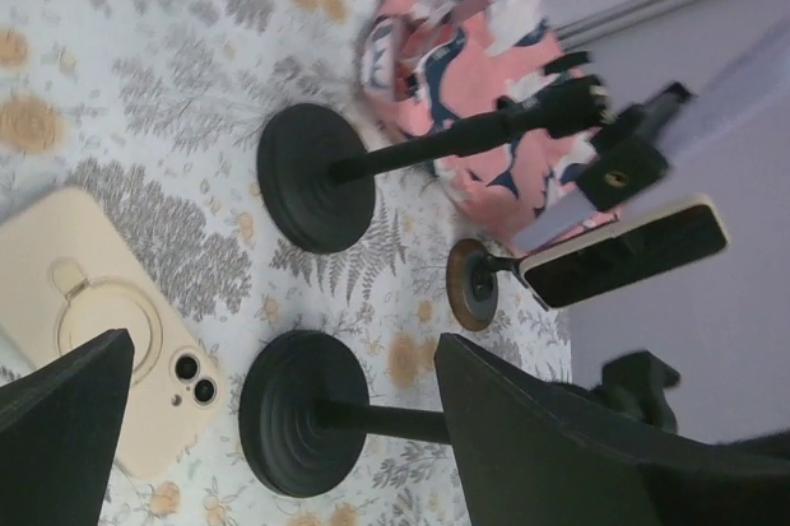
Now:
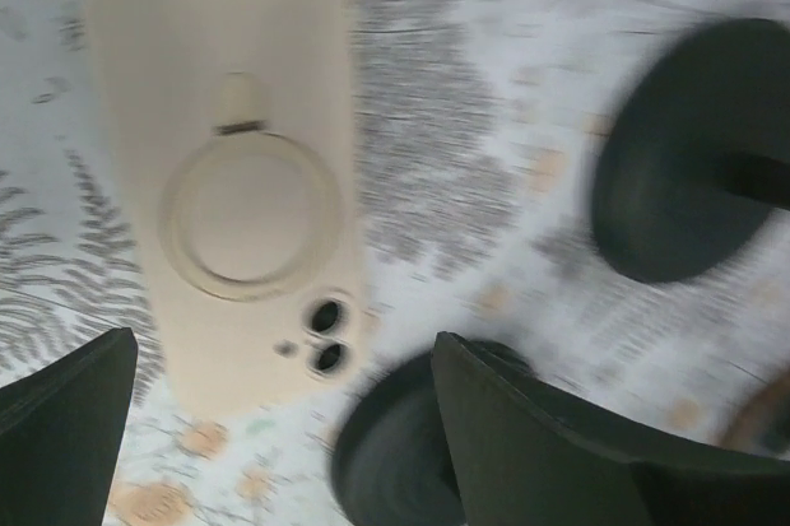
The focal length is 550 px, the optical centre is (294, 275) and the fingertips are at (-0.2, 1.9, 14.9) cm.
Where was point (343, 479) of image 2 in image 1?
[265, 466]
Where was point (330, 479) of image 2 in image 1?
[259, 476]
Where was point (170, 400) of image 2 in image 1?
[129, 483]
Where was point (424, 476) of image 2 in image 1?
[306, 426]
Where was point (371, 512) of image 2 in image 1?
[297, 477]
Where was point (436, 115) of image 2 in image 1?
[171, 229]
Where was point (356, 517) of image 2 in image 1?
[291, 489]
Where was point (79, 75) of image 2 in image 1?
out of view
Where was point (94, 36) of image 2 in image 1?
out of view
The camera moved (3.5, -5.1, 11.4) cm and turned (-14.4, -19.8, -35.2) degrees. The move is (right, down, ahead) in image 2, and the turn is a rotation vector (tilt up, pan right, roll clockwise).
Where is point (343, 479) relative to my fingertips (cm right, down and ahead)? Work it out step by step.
Same point in image 1: (265, 466)
Lens distortion: small
Without the rotation = (265, 466) rotated by (14.4, 19.8, 35.2) degrees = (383, 336)
Shift in y = 336 - 479 = -143 px
Pixels from centre = 336 - 275 = 61 px
Depth = (focal length * move down - pixels from centre * move ahead) / shift = (550 * (-5.1) - 61 * 11.4) / (-143) = (-2805 - 695.4) / (-143) = -3500.4 / (-143) = 24.5 cm
Right of the camera = (x - centre x) * depth / focal length = (343 - 294) * 24.5 / 550 = 2.2 cm
Down from the camera = (y - centre y) * depth / focal length = (479 - 275) * 24.5 / 550 = 9.1 cm
Offset = (right, down, depth) - fingertips = (2.2, 9.1, 24.5) - (-0.2, 1.9, 14.9) = (2.4, 7.2, 9.6) cm
Between the fingers? no
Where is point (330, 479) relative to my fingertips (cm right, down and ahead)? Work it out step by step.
Same point in image 1: (259, 476)
Lens distortion: small
Without the rotation = (259, 476) rotated by (14.4, 19.8, 35.2) degrees = (373, 340)
Shift in y = 340 - 479 = -139 px
Pixels from centre = 340 - 275 = 65 px
Depth = (focal length * move down - pixels from centre * move ahead) / shift = (550 * (-5.1) - 65 * 11.4) / (-139) = (-2805 - 741) / (-139) = -3546 / (-139) = 25.5 cm
Right of the camera = (x - centre x) * depth / focal length = (330 - 294) * 25.5 / 550 = 1.7 cm
Down from the camera = (y - centre y) * depth / focal length = (479 - 275) * 25.5 / 550 = 9.5 cm
Offset = (right, down, depth) - fingertips = (1.7, 9.5, 25.5) - (-0.2, 1.9, 14.9) = (1.9, 7.6, 10.6) cm
Between the fingers? no
